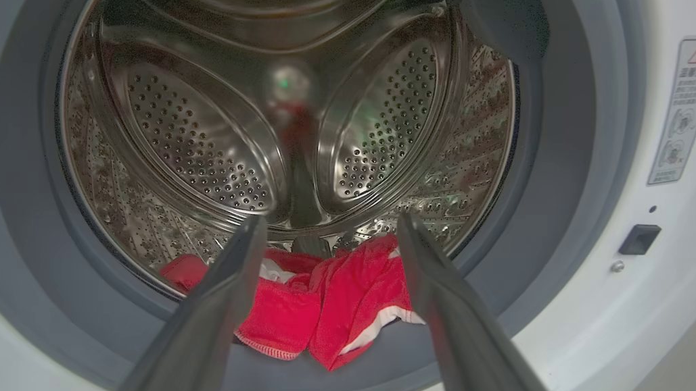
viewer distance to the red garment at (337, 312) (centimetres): 27
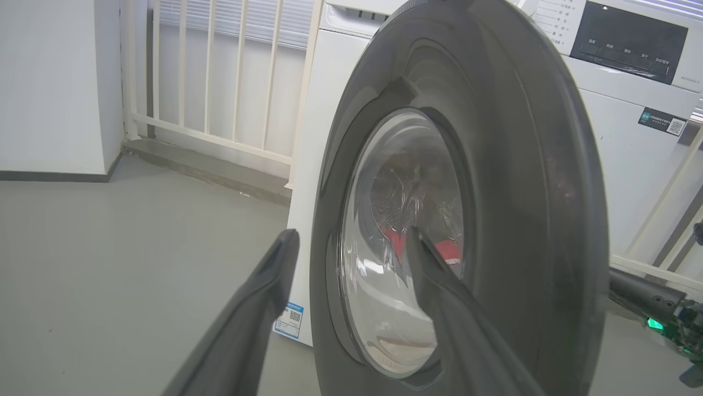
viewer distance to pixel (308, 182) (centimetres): 52
